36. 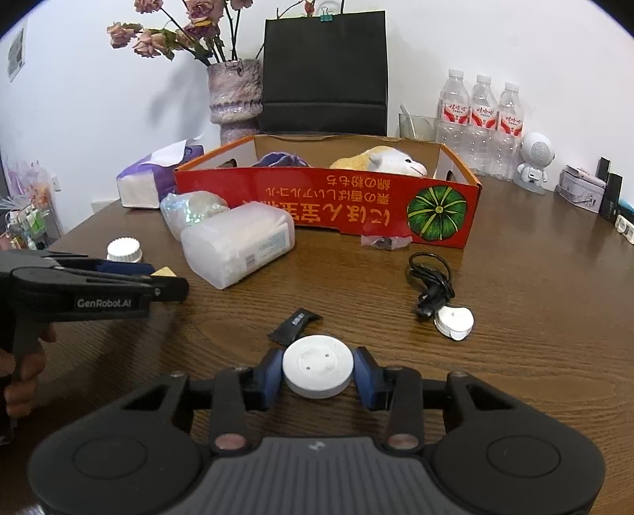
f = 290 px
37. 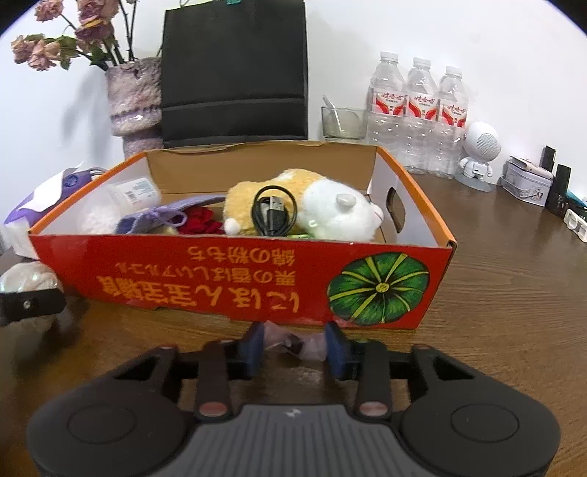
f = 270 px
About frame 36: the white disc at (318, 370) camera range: 141 millimeters
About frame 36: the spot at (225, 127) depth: 574 millimeters
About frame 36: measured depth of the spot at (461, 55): 427 millimeters
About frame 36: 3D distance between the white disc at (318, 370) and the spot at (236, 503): 104 millimeters
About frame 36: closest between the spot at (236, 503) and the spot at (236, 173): The spot at (236, 503)
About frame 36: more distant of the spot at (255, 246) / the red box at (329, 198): The red box at (329, 198)
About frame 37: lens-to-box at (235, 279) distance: 152 millimeters
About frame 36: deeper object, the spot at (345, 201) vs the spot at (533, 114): The spot at (533, 114)
